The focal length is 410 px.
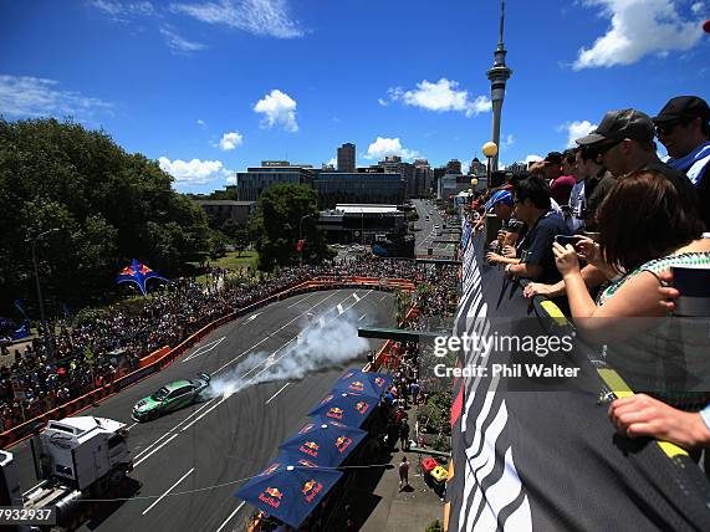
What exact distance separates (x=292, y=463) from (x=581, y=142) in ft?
33.3

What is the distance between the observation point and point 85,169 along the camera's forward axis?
36665mm

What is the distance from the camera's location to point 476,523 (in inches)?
88.6

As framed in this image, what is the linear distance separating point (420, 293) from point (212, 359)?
1543cm

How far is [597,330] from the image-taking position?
5.67ft

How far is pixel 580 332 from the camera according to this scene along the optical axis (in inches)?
70.9

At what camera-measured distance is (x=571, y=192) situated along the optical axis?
5.84m

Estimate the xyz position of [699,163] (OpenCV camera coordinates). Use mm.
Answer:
(2260, -673, 2710)

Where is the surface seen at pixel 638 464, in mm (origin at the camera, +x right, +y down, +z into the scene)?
(772, 541, 1122)

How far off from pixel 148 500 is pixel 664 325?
14.0m

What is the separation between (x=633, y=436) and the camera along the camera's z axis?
1130mm

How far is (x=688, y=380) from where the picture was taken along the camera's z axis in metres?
1.47

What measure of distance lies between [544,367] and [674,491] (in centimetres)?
108

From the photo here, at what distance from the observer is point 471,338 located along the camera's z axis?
12.2ft

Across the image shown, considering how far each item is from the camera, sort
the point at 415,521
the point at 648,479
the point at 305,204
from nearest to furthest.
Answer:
the point at 648,479 → the point at 415,521 → the point at 305,204

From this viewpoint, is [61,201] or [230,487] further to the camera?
[61,201]

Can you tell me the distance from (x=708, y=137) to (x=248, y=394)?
1819 centimetres

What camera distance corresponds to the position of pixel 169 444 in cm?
1447

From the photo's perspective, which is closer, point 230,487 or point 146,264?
point 230,487

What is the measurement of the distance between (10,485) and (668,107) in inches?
518

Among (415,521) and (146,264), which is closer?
(415,521)

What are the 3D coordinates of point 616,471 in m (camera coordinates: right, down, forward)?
(0.78, 0.61, 1.22)

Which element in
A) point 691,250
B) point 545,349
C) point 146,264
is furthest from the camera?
point 146,264
